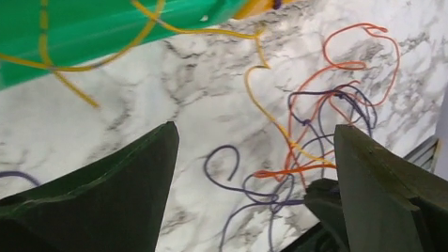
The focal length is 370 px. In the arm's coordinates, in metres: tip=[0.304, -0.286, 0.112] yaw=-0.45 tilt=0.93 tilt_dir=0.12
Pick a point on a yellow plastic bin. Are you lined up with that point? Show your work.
Yellow plastic bin: pixel (255, 3)
Going straight down, the gripper lands at: (137, 75)
Offset right in the image ≈ 0.035 m
Offset up in the image ≈ 0.043 m
Image right, in the arm's axes = (cos(yaw), sin(yaw)) = (cos(-0.45), sin(-0.45)) = (0.900, -0.435)
Image up, in the arm's axes = (-sin(yaw), cos(yaw)) = (0.435, 0.900)
Move = offset right × image right + offset up × image up = 0.035 × (0.900, -0.435) + 0.043 × (0.435, 0.900) = (0.050, 0.023) m
New position = tip + move = (0.304, -0.286) + (0.050, 0.023) = (0.354, -0.263) m
Distance to move = √(0.050² + 0.023²) = 0.055 m
Lined up (within 0.02 m)? 0.055 ≥ 0.02, so no
